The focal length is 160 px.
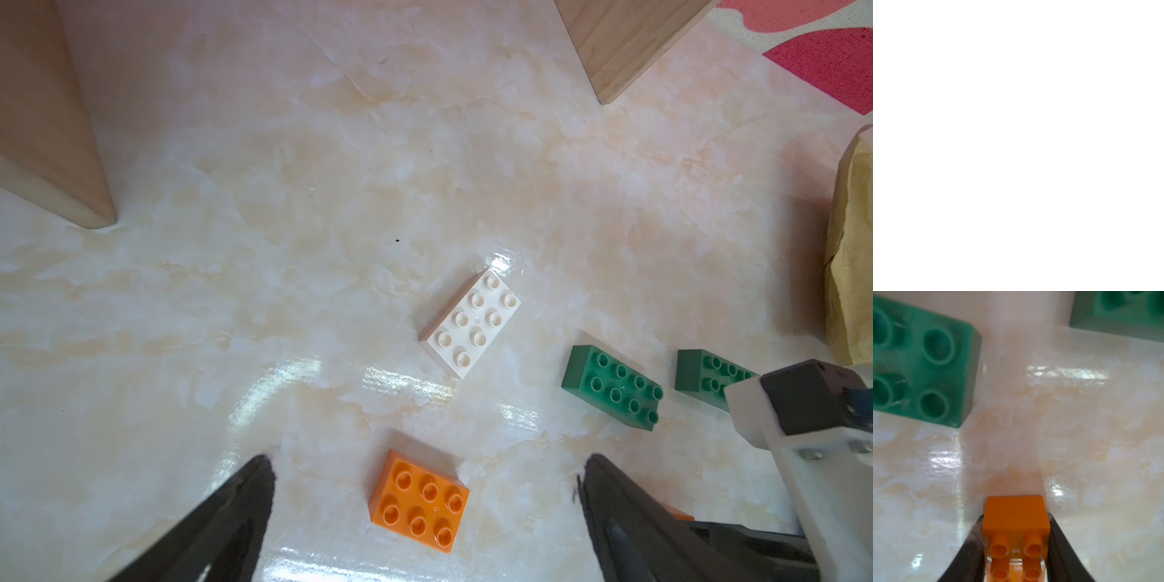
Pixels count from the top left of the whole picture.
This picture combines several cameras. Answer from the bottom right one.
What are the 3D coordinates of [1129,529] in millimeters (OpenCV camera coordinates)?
(74, 58, 113)

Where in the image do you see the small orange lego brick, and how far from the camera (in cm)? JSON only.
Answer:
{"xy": [1016, 512], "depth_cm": 8.4}

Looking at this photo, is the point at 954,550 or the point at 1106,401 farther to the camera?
the point at 954,550

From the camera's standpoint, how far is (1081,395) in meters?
0.079

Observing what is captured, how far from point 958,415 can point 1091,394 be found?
2.42 inches

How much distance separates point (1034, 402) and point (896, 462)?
7.6 cm

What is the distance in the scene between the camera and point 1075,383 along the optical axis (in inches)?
3.00

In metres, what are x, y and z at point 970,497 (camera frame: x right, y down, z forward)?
(-0.028, 0.032, 0.093)

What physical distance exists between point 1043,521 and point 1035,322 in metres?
0.083

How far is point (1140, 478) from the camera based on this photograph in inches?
3.91

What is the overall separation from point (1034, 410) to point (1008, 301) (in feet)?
0.140

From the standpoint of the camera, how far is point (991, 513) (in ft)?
0.273

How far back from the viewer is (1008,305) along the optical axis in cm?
6.3

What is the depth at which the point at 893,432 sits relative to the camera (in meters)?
0.076

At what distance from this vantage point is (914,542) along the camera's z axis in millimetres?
102

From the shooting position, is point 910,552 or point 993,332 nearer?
point 993,332

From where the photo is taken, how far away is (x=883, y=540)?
99mm
